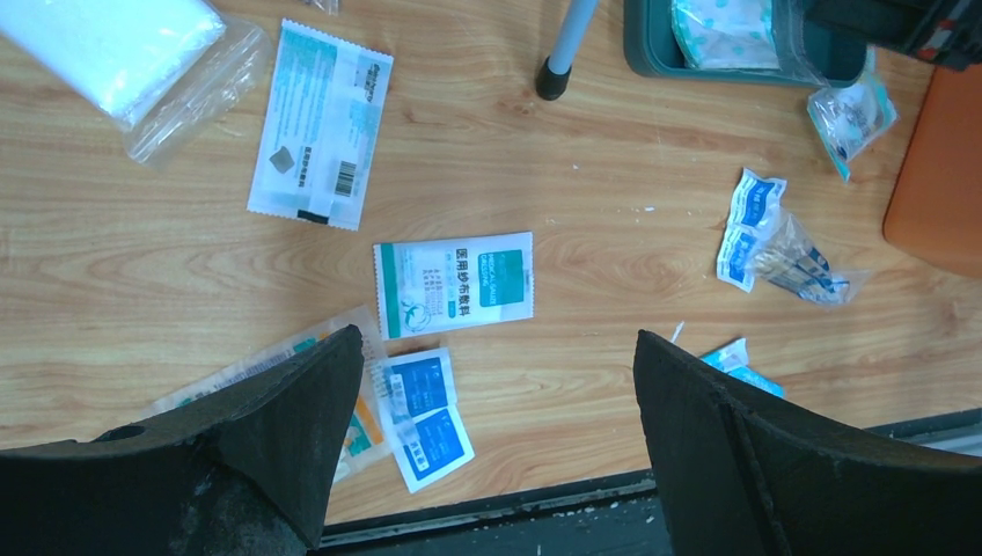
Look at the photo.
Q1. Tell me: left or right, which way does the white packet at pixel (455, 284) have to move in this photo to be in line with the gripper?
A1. right

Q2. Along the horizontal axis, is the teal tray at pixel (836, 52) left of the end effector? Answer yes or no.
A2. no

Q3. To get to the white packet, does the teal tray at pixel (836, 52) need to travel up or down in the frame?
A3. down

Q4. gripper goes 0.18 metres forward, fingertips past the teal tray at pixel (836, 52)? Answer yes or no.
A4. no

